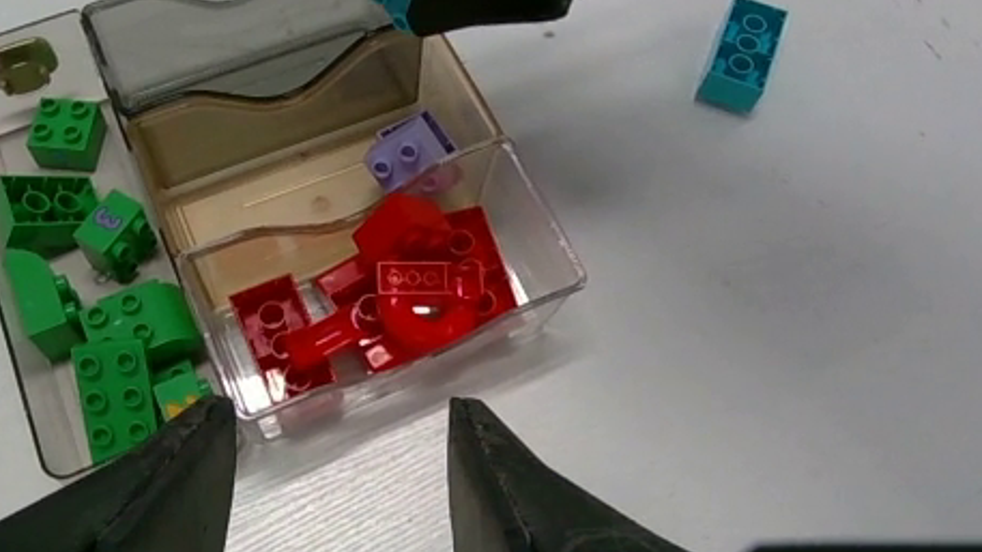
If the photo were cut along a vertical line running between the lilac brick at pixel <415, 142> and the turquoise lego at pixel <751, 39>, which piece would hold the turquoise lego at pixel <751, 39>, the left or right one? right
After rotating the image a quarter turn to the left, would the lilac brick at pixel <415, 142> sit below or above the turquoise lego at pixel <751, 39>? below
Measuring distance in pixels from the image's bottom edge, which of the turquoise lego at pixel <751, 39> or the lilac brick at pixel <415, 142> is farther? the turquoise lego
